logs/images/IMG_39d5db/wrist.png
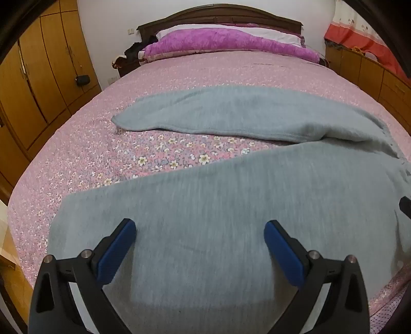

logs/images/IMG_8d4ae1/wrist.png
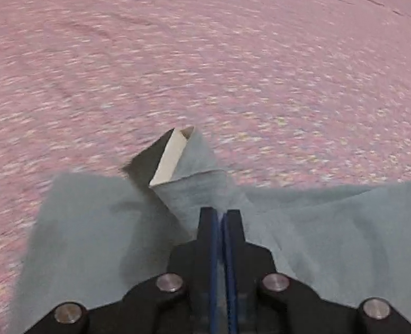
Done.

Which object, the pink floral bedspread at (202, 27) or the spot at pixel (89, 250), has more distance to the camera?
The pink floral bedspread at (202, 27), I'd say.
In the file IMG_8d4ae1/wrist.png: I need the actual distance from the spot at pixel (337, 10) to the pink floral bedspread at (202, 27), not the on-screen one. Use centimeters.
Approximately 31.2 cm.
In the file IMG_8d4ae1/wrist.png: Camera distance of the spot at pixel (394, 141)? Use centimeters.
31.5 cm.
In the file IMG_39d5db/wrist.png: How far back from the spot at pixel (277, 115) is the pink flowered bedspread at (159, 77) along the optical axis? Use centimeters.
29.9 cm farther.
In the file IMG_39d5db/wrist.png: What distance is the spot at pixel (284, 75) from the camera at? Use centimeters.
Its depth is about 37.7 cm.
